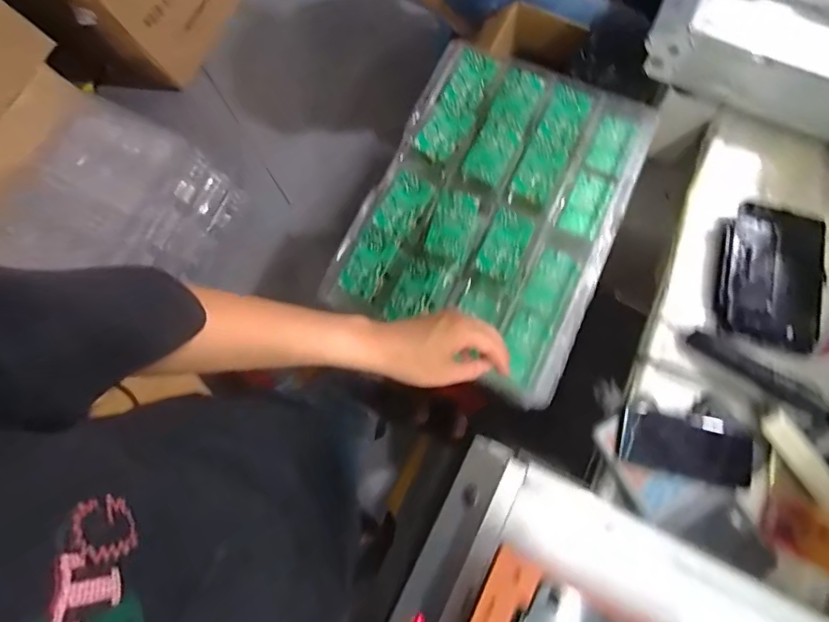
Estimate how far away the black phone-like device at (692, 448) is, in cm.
63.4
